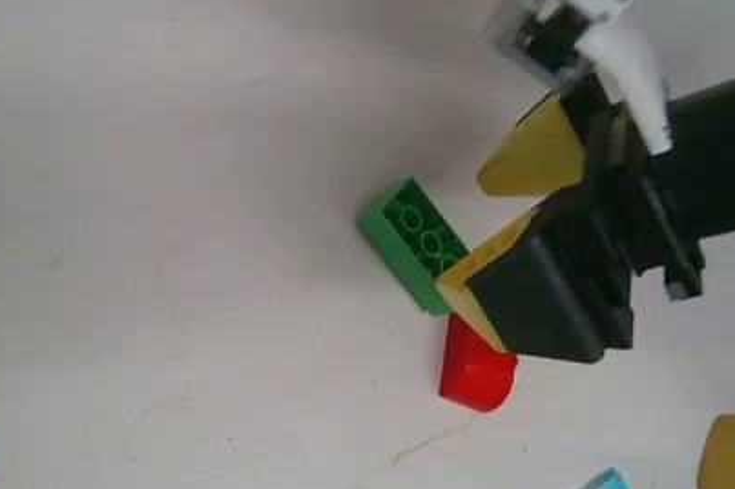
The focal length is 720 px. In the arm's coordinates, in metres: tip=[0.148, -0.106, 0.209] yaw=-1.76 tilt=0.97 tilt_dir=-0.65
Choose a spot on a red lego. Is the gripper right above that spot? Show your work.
Red lego: pixel (478, 373)
Spot straight below the gripper: (26, 470)
Offset right in the image ≈ 0.199 m
Offset up in the image ≈ 0.045 m
Image right, in the arm's axes = (cos(yaw), sin(yaw)) = (cos(-1.76), sin(-1.76)) = (-0.188, -0.982)
Image up, in the arm's axes = (-sin(yaw), cos(yaw)) = (0.982, -0.188)
Move = offset right · image right + offset up · image up = 0.199 · (-0.188, -0.982) + 0.045 · (0.982, -0.188) = (0.007, -0.204) m
New position = tip + move = (0.148, -0.106) + (0.007, -0.204) = (0.155, -0.310) m
Distance to move = √(0.007² + (-0.204)²) = 0.204 m
Lined up (within 0.02 m)? 0.204 ≥ 0.02, so no
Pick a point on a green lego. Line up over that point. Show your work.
Green lego: pixel (405, 227)
Spot straight below the gripper: (26, 470)
Offset right in the image ≈ 0.155 m
Offset up in the image ≈ 0.111 m
Image right, in the arm's axes = (cos(yaw), sin(yaw)) = (cos(-1.76), sin(-1.76)) = (-0.188, -0.982)
Image up, in the arm's axes = (-sin(yaw), cos(yaw)) = (0.982, -0.188)
Move = offset right · image right + offset up · image up = 0.155 · (-0.188, -0.982) + 0.111 · (0.982, -0.188) = (0.080, -0.173) m
New position = tip + move = (0.148, -0.106) + (0.080, -0.173) = (0.228, -0.279) m
Distance to move = √(0.080² + (-0.173)²) = 0.191 m
Lined up to begin with (within 0.02 m)? 0.191 ≥ 0.02, so no
